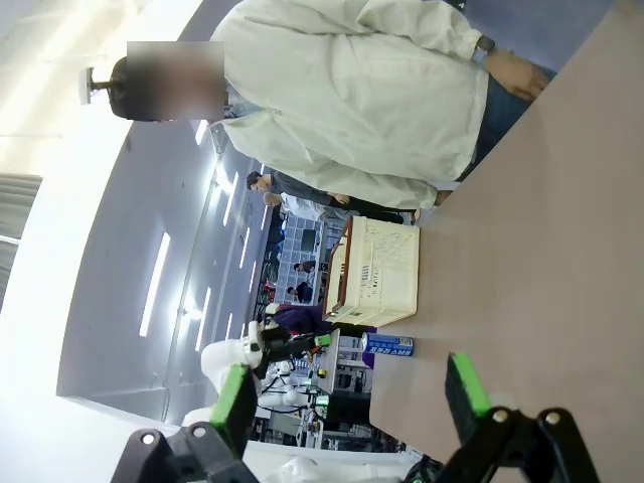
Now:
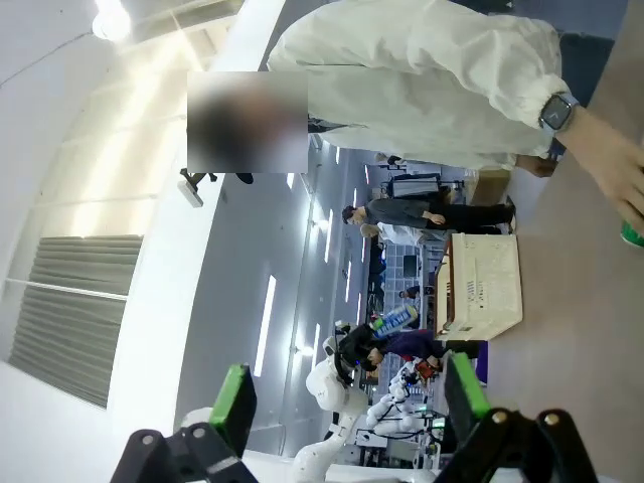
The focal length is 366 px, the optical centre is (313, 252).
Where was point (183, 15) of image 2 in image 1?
out of view
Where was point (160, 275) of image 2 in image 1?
[53, 221]
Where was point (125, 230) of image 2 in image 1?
[26, 170]
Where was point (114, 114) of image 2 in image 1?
[37, 46]
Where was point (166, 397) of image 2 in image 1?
[49, 352]
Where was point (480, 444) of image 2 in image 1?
on the gripper
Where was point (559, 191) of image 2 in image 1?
[474, 190]
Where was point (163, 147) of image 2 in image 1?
[77, 86]
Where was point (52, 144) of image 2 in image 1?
out of view
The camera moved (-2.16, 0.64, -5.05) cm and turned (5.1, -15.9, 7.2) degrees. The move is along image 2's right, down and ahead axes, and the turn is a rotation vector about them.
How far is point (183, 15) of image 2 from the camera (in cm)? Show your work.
Same point in image 1: out of view, so can't triangulate
Estimated depth ≈ 355.7 cm
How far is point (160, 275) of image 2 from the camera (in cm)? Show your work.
Same point in image 1: (53, 221)
Lens distortion: too large to triangulate
Estimated depth ≈ 242.6 cm
